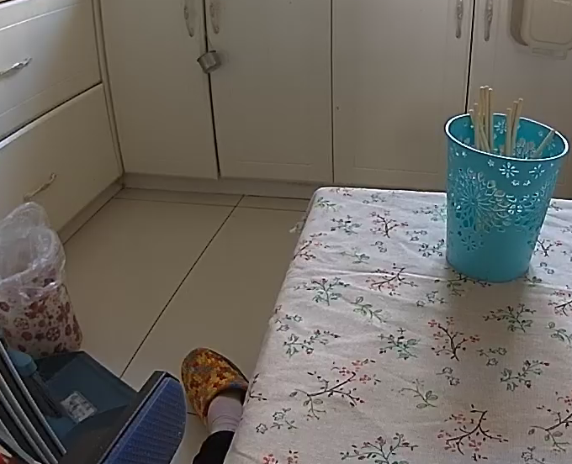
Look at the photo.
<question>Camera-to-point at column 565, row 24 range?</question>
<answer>Depth: 99.9 cm.</answer>
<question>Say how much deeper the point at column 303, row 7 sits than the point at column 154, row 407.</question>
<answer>About 116.6 cm further away.</answer>
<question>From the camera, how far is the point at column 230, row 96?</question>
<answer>It's about 145.9 cm away.</answer>
